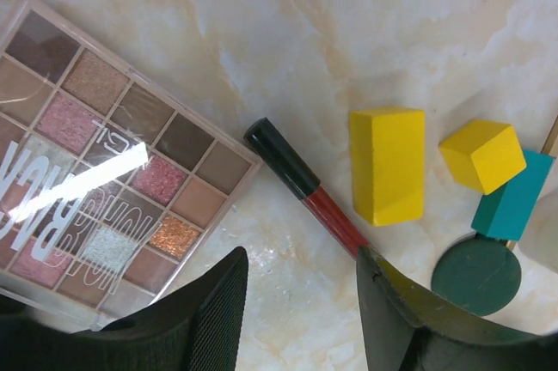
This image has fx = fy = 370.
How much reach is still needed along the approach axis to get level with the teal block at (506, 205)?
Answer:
4.8 centimetres
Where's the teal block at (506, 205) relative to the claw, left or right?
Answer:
right
